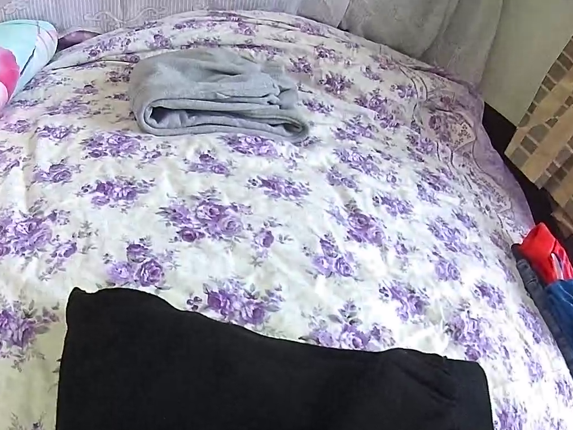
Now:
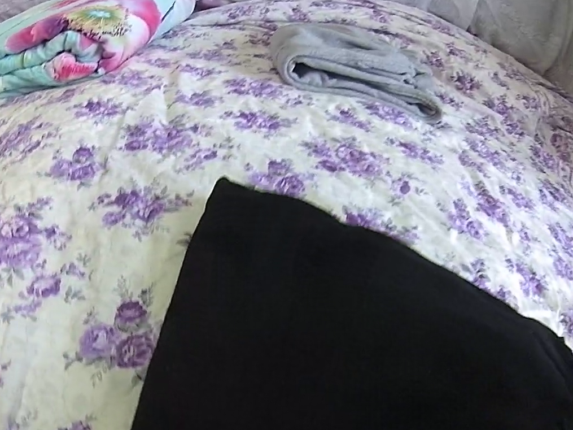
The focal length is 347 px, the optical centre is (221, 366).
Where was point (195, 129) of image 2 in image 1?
[53, 216]
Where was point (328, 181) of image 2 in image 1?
[187, 254]
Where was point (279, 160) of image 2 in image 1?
[137, 240]
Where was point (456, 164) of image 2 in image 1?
[325, 187]
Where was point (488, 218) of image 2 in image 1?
[359, 244]
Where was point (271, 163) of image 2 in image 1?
[130, 246]
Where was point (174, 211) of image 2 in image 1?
[43, 331]
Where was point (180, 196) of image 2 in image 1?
[47, 311]
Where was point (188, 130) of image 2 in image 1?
[47, 220]
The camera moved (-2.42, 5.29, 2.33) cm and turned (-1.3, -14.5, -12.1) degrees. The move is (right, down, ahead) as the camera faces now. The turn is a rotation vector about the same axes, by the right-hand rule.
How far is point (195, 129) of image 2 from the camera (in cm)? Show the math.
Match in image 1: (53, 216)
Lens distortion: too large to triangulate
Estimated depth ≈ 25.4 cm
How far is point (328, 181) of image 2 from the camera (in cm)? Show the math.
Match in image 1: (187, 254)
Lens distortion: too large to triangulate
Estimated depth ≈ 22.8 cm
